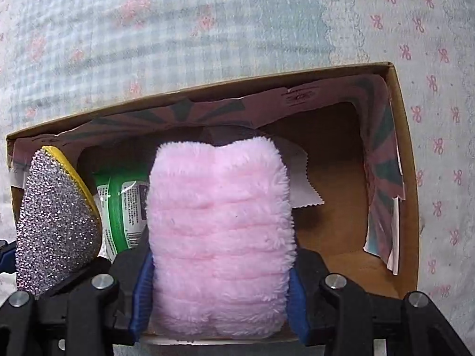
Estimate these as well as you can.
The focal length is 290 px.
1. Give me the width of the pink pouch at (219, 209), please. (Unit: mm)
Somewhere near 48 millimetres.
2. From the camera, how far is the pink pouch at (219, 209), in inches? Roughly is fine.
Its depth is about 4 inches.
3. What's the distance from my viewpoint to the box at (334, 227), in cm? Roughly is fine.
About 23 centimetres from the camera.
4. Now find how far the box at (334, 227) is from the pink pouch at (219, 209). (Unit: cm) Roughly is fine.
It comes to 18 centimetres.
